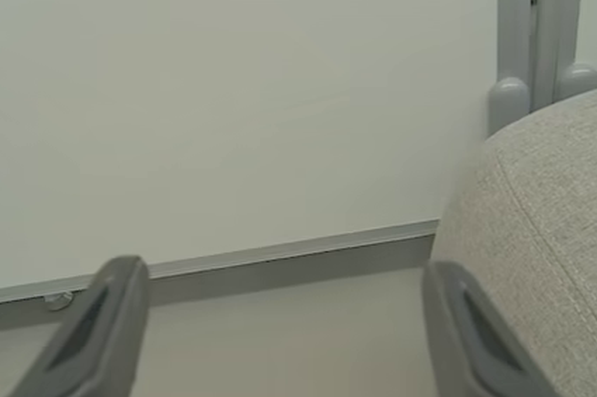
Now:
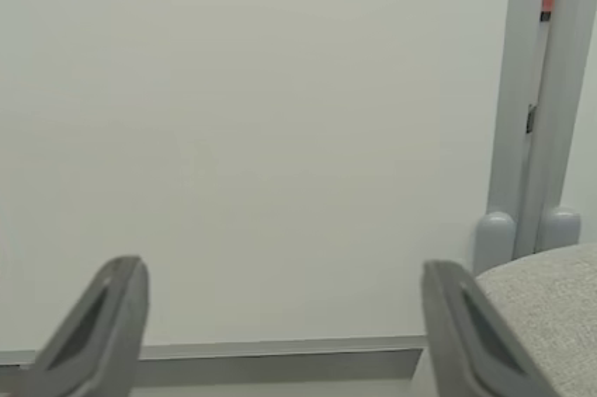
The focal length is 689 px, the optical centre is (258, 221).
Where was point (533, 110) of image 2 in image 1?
out of view
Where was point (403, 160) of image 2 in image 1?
[403, 35]
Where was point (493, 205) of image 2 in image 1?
[504, 72]
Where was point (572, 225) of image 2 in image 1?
[589, 79]
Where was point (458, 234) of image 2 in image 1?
[469, 107]
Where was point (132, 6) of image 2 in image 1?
out of view
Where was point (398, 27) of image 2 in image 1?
out of view
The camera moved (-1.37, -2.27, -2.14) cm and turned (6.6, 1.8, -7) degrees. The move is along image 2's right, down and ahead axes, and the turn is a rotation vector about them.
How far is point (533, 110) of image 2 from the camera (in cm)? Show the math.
Match in image 1: out of view, so can't triangulate
Depth ≈ 68.8 cm
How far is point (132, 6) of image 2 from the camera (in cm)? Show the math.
Match in image 1: out of view, so can't triangulate
Depth ≈ 63.8 cm
